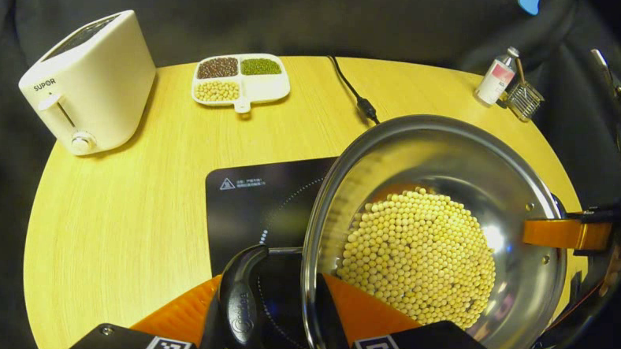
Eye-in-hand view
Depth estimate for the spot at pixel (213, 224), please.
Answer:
Looks like 187 millimetres.
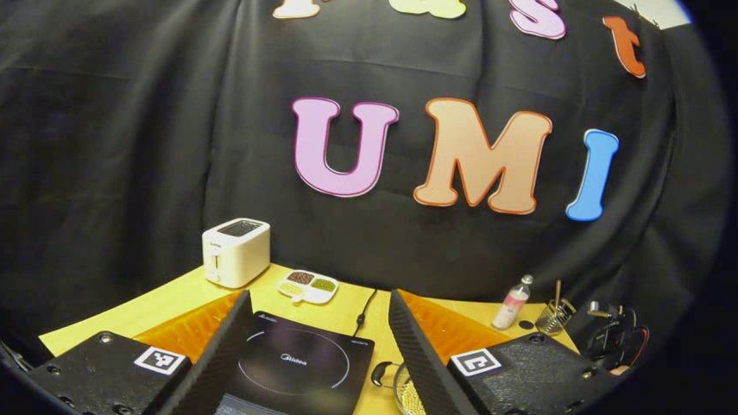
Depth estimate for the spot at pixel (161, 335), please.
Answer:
Looks like 78 millimetres.
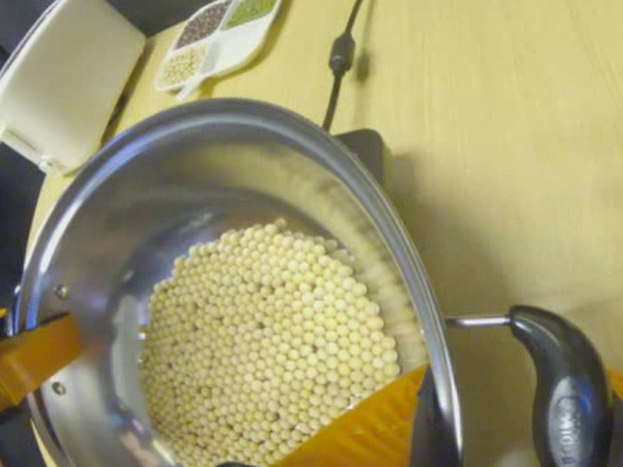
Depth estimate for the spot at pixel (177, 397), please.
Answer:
Looks like 257 millimetres.
